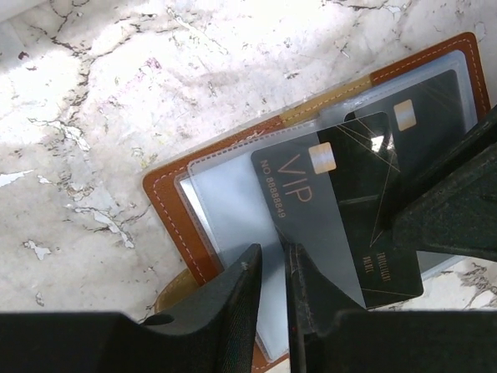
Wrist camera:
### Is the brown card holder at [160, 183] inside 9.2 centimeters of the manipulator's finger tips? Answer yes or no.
yes

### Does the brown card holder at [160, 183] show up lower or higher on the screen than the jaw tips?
higher

